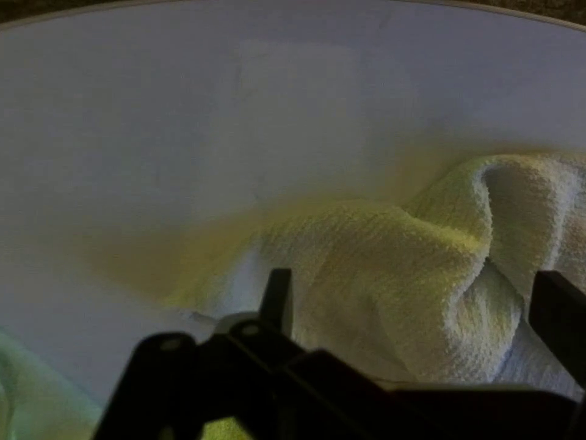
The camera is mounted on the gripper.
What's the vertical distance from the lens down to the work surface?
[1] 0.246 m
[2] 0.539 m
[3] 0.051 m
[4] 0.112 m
1
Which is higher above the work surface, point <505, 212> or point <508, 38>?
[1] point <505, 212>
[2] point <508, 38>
1
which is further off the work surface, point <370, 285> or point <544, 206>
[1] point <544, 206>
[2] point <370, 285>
1
